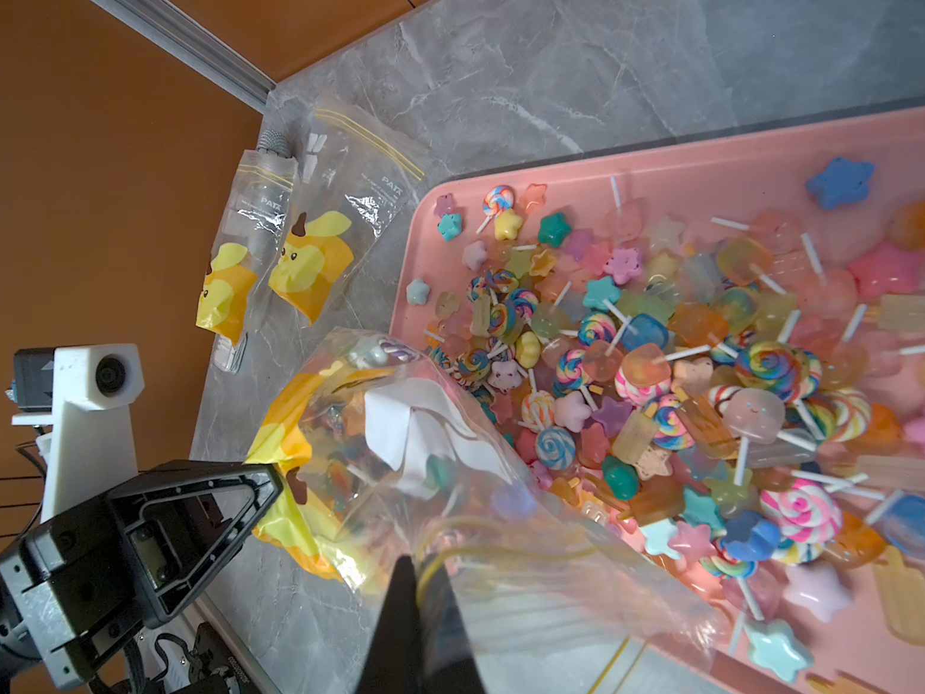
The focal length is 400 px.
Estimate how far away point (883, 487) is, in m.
0.176
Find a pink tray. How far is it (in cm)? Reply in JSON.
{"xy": [708, 189], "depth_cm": 24.0}
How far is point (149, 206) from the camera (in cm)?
58.6
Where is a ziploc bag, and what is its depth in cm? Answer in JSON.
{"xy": [363, 165], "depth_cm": 40.6}
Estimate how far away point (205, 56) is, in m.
0.612
